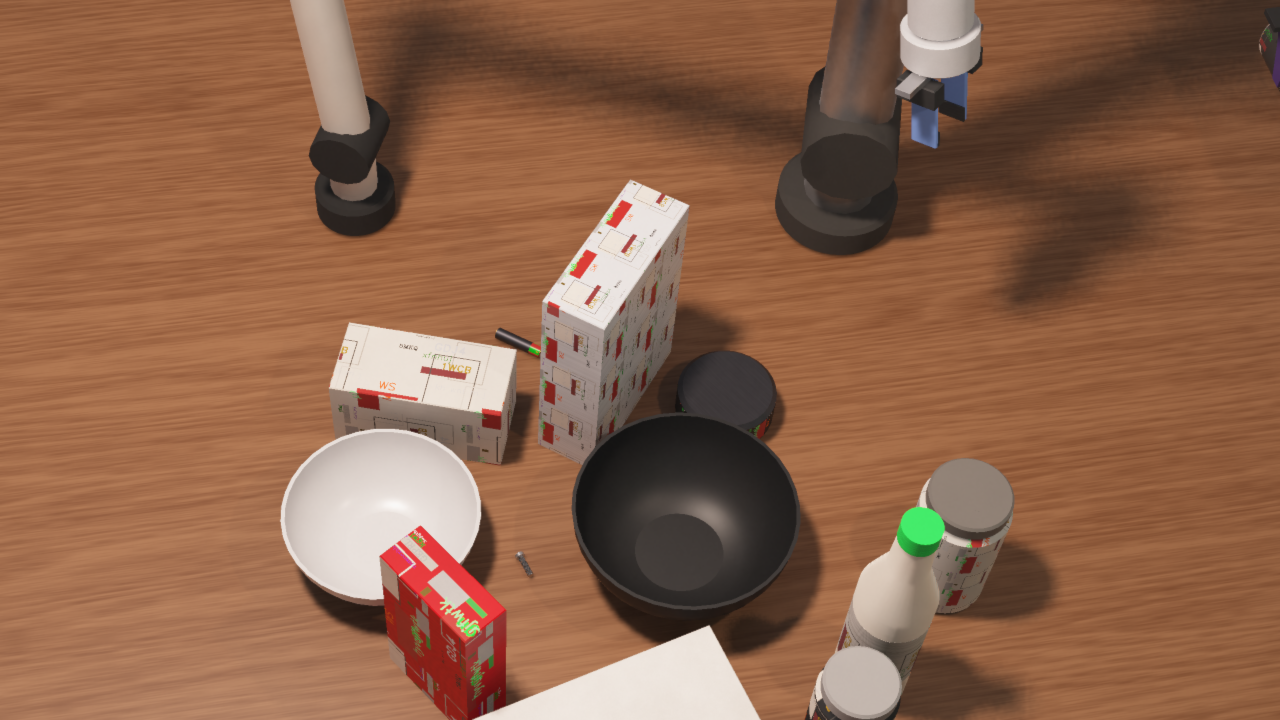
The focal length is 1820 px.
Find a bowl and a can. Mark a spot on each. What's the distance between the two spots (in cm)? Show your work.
Bowl: at (375, 507), depth: about 149.3 cm
Can: at (728, 390), depth: about 154.7 cm
Gap across the image: about 30.7 cm
Depth gap = 154.7 - 149.3 = 5.4 cm
Distance = sqrt(gap across the image^2 + depth gap^2) = sqrt(30.7^2 + 5.4^2) = 31.2 cm
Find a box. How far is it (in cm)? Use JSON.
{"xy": [444, 628], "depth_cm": 127.1}
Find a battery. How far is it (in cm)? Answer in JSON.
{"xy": [518, 342], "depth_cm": 159.4}
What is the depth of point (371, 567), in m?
1.461
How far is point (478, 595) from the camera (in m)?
1.276
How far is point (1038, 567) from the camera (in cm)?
150.5
